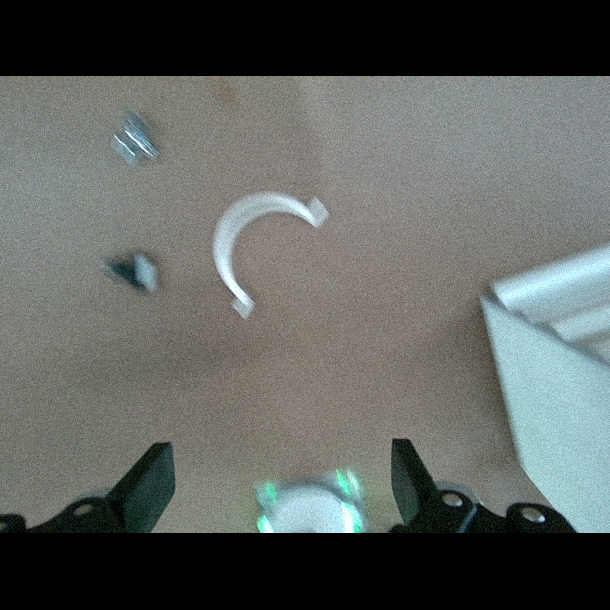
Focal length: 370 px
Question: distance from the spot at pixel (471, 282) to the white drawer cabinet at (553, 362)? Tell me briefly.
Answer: About 178 millimeters.

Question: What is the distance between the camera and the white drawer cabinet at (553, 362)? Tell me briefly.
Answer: Maybe 425 millimeters.

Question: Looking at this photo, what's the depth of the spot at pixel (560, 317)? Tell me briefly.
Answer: Depth: 500 millimeters.

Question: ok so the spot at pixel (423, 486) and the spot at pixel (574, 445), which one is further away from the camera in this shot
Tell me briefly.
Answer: the spot at pixel (574, 445)

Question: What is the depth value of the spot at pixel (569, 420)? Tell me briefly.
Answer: The depth is 434 millimeters.

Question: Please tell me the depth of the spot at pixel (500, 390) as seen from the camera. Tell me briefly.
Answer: It's roughly 625 millimeters from the lens.

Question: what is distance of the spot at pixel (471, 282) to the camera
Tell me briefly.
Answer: About 567 millimeters from the camera.

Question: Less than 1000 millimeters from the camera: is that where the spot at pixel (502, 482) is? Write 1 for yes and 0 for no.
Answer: 1

